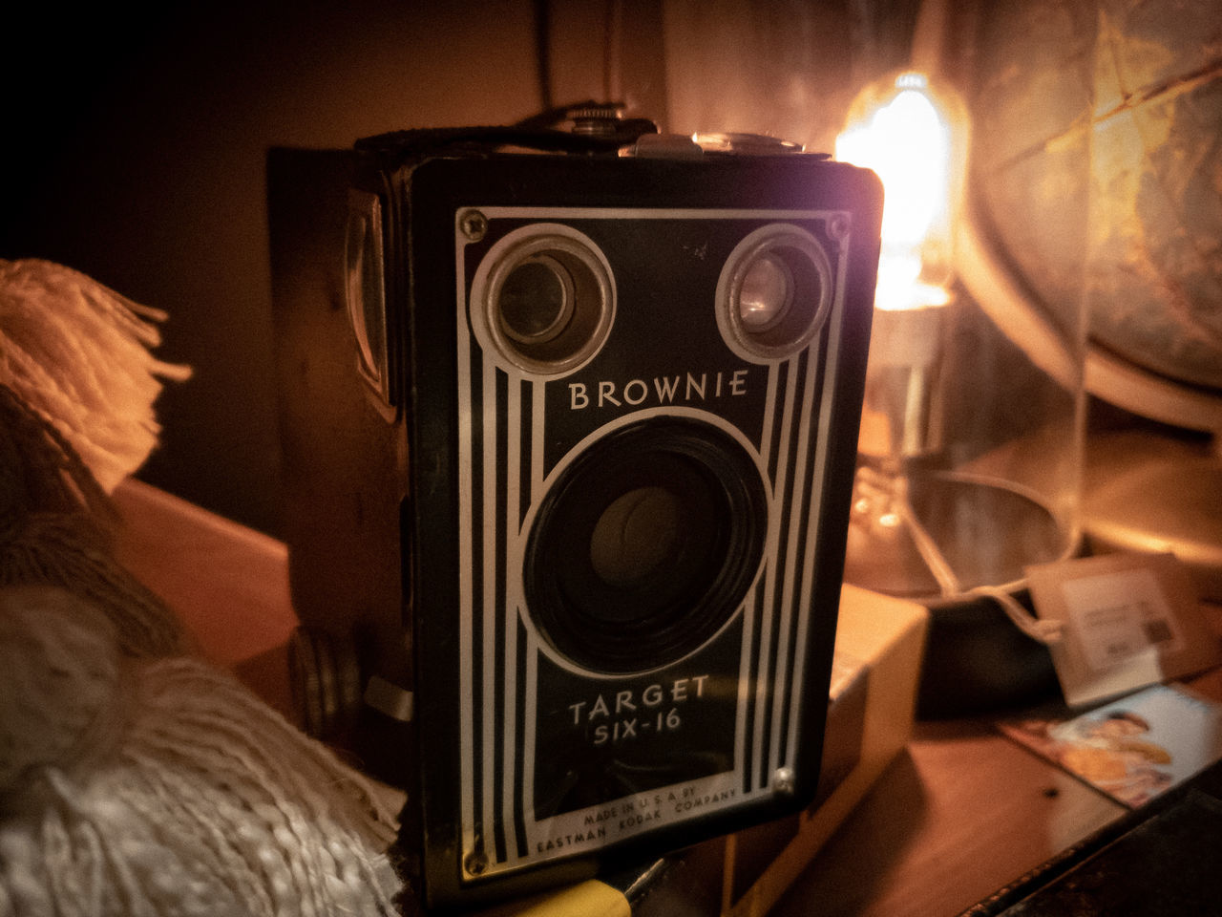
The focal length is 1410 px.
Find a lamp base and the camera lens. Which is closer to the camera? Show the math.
Lamp base: pixel (945, 572), depth ≈ 40.5 cm
Camera lens: pixel (645, 545), depth ≈ 28.9 cm
Comparison: 28.9 < 40.5
Closer to the camera: camera lens
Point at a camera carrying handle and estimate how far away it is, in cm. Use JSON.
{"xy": [524, 134], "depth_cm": 25.9}
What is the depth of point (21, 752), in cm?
20.4
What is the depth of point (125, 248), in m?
0.32
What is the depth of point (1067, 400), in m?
0.50
